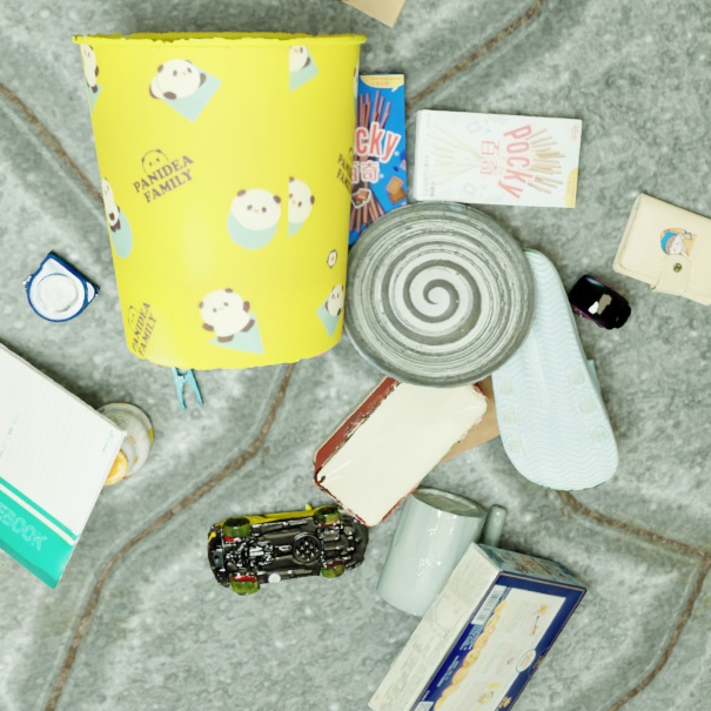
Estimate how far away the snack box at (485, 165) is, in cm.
102.1
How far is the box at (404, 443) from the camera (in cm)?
100.6
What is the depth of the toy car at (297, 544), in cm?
103.5
